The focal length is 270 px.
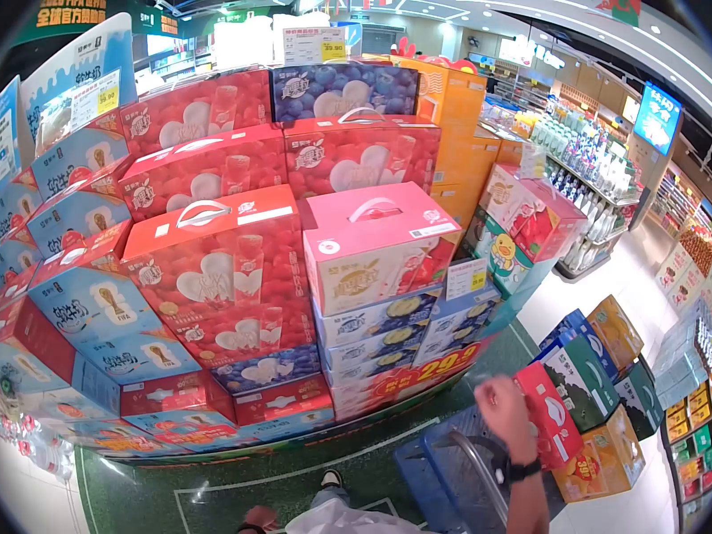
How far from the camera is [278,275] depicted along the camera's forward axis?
49.3cm

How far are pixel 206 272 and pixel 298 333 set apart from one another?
0.307 metres

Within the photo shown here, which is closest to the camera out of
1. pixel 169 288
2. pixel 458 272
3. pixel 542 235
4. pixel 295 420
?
pixel 169 288

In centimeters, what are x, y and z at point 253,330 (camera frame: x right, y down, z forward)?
(-24.1, 14.7, 59.7)

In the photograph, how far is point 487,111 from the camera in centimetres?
340.0

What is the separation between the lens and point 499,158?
2.181 feet

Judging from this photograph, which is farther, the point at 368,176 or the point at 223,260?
the point at 368,176

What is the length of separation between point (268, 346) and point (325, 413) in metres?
0.392

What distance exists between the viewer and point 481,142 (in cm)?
60.6

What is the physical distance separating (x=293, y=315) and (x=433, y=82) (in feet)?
2.037

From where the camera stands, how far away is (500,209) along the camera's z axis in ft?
2.219

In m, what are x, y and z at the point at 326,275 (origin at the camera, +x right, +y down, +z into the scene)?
(-0.045, 0.013, 0.418)

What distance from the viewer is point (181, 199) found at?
42.1 cm

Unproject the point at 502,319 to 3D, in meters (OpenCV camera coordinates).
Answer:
(0.509, 0.177, 0.842)

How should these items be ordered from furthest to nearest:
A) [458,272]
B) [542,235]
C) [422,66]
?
[458,272], [542,235], [422,66]

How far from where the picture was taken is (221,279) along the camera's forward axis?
0.453 metres

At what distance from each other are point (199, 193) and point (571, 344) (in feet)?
3.165

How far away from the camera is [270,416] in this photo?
729mm

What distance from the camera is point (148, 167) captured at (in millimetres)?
368

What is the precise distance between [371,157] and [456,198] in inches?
12.96

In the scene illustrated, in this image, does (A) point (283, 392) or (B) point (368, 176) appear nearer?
(B) point (368, 176)

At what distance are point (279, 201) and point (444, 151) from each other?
1.296 ft
